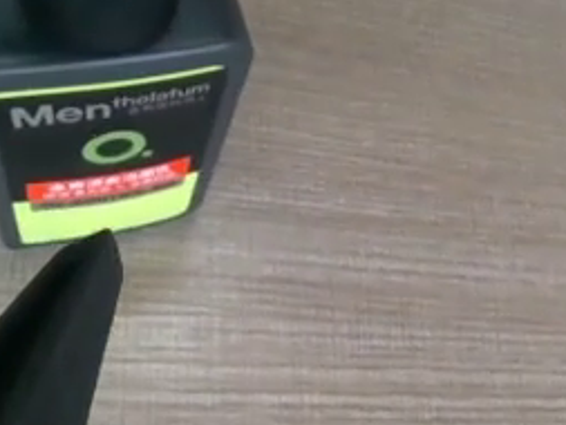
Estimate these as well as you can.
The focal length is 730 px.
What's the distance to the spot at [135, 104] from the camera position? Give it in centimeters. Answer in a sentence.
It's roughly 19.9 cm from the lens.
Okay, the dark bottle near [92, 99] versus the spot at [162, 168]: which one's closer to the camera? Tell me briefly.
Going with the dark bottle near [92, 99].
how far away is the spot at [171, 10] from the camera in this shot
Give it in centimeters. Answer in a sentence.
I'd say 18.5 cm.
